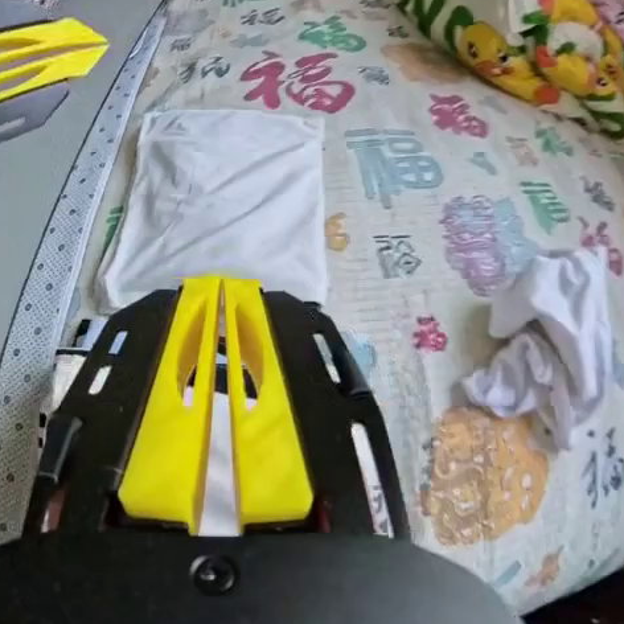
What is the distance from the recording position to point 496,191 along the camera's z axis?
0.74 meters

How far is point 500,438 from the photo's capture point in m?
0.55

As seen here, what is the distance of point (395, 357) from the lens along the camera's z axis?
0.57 meters

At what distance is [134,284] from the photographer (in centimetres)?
50.1

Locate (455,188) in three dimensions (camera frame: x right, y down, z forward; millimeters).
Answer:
(296, -239, 717)

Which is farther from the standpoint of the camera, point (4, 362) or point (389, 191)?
point (389, 191)

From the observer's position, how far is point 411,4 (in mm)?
958

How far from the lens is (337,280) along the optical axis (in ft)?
1.96

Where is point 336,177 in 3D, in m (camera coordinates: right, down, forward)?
(0.051, -0.244, 0.670)

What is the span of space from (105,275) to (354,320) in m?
0.39

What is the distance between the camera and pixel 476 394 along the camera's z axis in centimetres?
55.0

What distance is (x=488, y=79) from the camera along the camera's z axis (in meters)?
0.90

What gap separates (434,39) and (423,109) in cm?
38.4

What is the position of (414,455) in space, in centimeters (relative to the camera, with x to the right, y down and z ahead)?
(15.4, 20.4, 52.4)

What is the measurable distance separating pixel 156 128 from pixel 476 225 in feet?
2.07

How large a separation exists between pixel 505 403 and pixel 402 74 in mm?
790

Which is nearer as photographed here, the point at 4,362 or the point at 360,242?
the point at 4,362

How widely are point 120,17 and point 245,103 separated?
661 millimetres

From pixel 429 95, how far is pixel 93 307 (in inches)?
34.69

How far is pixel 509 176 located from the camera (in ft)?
2.51
